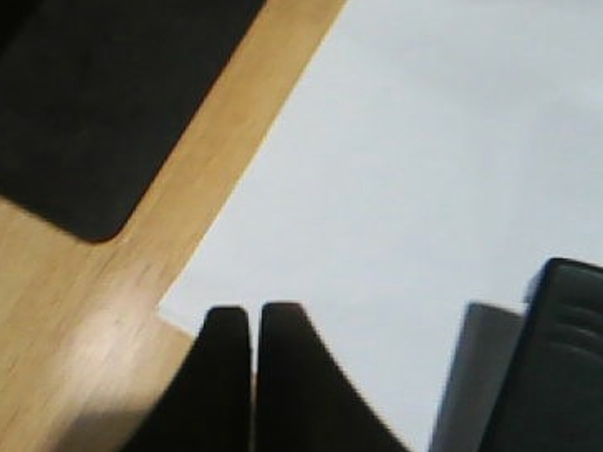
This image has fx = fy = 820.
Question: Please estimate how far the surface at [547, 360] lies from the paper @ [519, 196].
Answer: 10.2 cm

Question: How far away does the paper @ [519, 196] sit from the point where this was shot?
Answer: 29.2 cm

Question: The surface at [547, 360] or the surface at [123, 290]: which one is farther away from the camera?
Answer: the surface at [123, 290]

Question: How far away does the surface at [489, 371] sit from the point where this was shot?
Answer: 27.3 cm

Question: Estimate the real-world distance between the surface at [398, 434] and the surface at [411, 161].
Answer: 9.4 cm

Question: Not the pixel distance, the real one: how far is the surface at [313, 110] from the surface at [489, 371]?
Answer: 11.0 cm

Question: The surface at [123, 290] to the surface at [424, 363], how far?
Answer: 10.4 cm

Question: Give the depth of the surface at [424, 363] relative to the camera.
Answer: 27.4 cm

